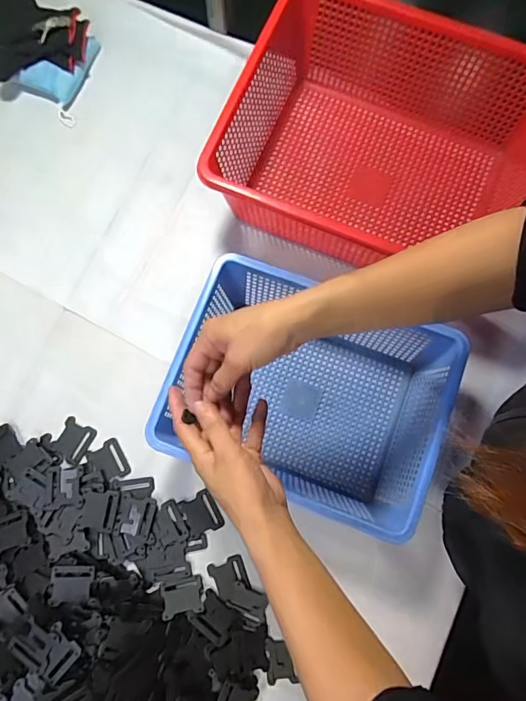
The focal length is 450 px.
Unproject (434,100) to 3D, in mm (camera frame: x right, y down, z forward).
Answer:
(242, -352, 661)

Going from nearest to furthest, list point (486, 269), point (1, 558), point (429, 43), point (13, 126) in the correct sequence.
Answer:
point (486, 269), point (1, 558), point (429, 43), point (13, 126)

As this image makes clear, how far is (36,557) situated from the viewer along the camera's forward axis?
1.669 ft

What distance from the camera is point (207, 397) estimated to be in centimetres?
40.7

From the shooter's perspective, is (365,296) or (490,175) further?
(490,175)

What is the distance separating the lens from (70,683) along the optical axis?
0.448 meters

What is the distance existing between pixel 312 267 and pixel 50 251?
1.222ft

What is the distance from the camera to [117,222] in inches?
25.45

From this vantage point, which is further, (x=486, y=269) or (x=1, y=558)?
(x=1, y=558)

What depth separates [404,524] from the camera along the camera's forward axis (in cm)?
45.9

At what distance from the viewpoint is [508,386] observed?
0.600 m

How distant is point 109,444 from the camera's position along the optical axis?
1.864 ft

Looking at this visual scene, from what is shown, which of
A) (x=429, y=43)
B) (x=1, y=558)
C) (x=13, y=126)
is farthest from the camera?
(x=13, y=126)

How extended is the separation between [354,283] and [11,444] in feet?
1.553

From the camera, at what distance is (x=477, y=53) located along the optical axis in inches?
23.41

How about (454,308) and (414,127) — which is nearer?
(454,308)

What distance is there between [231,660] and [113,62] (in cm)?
84.6

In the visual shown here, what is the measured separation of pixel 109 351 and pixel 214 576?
323mm

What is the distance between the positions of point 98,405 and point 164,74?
19.99 inches

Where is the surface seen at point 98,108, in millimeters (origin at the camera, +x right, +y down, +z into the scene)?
(-249, -361, 685)

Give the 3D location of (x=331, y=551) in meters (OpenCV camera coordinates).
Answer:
(0.086, 0.254, 0.549)

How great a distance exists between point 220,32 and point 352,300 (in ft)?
1.941

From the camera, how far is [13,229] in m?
0.642
